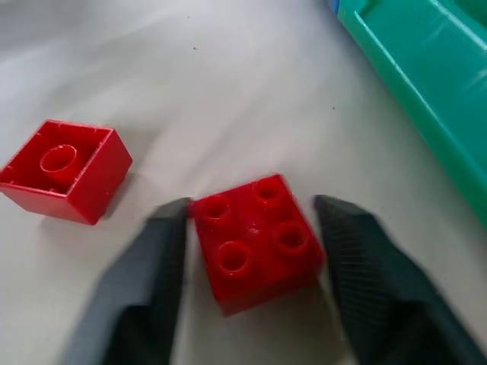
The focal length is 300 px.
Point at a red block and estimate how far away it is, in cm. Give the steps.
Position in the image: (65, 175)
Opposite edges: (40, 213), (91, 126)
Size in the image = sqrt((91 - 40)**2 + (213 - 126)**2) = 101 px
Physical size ~ 3.6 cm
Depth = focal length * physical size / size in the image = 300 * 3.6 / 101 = 10.7 cm
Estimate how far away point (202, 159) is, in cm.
12.8
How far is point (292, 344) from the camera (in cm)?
8.5
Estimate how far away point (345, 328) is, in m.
0.082
